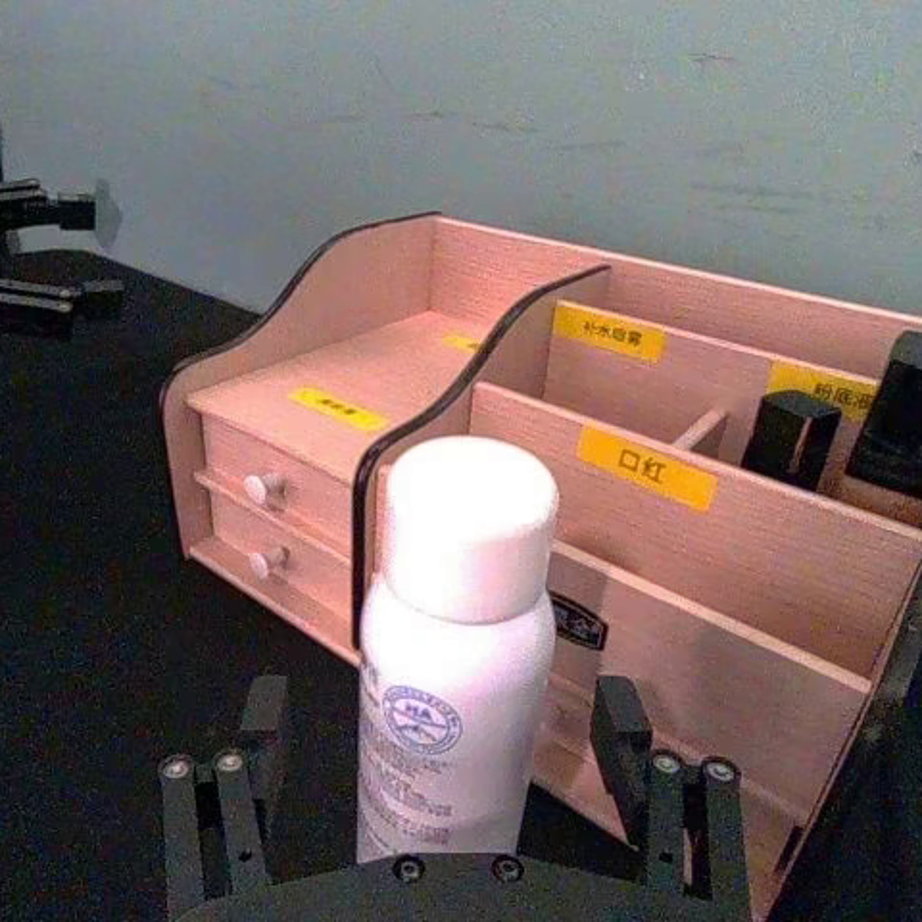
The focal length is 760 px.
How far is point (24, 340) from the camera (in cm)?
60.2
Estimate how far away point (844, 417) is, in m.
0.27
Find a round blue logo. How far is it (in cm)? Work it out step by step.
Position in the image: (421, 721)
Edge pixels: (383, 702), (458, 740)
Size in the image = sqrt((458 - 383)**2 + (740 - 702)**2) = 84 px
Physical size ~ 1.8 cm
Distance = focal length * physical size / size in the image = 760 * 1.8 / 84 = 16.3 cm
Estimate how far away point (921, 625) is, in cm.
18.9
